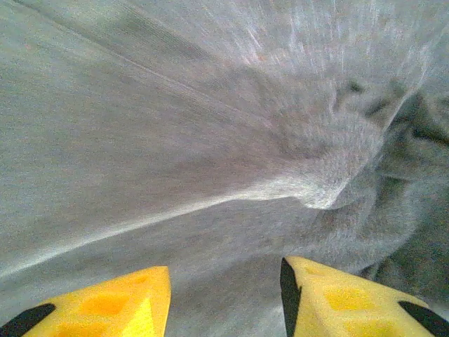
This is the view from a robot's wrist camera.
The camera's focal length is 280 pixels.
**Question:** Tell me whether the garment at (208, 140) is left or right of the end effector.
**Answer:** left

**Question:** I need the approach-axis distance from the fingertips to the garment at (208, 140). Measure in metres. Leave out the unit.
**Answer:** 0.084

